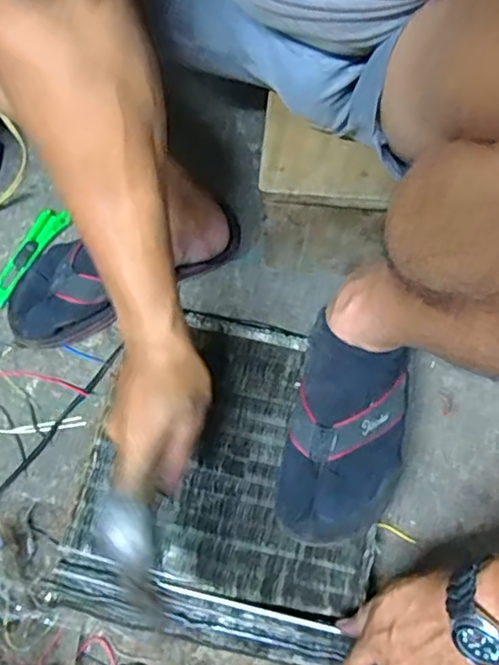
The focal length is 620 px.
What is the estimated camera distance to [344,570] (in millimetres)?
539

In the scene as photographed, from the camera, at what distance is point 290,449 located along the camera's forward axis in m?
0.55

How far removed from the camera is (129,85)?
405 mm

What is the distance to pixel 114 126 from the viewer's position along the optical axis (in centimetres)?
40.5

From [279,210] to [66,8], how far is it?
0.28 meters

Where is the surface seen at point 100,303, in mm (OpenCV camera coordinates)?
(-155, -27, 648)

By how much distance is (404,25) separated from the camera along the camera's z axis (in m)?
0.38

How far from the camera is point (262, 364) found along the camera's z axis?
2.037 ft

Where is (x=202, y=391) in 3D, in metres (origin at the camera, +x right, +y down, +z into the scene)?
(-0.036, 0.047, 0.470)

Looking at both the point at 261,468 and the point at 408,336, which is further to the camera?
the point at 261,468

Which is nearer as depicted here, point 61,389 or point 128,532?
point 128,532

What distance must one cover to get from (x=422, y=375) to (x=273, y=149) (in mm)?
277

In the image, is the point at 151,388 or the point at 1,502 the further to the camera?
the point at 1,502

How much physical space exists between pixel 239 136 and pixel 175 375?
43.5cm

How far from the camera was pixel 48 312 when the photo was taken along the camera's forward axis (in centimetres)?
63.4

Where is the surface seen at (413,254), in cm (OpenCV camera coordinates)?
(7.4, -3.4, 28.4)

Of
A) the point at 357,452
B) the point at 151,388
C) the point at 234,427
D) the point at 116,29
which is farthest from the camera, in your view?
the point at 234,427

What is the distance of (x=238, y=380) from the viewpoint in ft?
2.02

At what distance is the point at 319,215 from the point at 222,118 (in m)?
0.27

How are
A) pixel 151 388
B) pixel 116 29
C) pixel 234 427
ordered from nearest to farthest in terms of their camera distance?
pixel 116 29
pixel 151 388
pixel 234 427

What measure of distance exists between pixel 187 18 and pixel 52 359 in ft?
1.17

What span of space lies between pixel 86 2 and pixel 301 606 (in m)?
0.48

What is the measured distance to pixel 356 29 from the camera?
39.5cm
